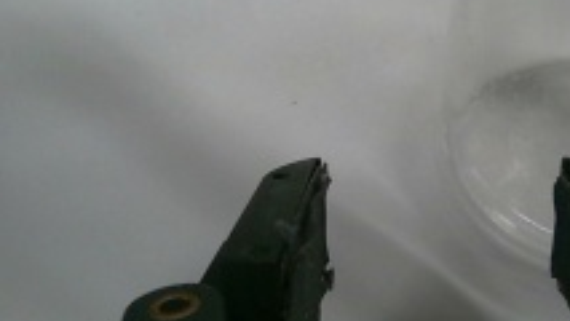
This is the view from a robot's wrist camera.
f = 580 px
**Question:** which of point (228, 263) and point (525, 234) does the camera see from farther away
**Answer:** Point (525, 234).

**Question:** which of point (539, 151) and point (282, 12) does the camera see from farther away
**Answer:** Point (282, 12).

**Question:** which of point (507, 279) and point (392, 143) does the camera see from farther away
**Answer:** Point (392, 143).

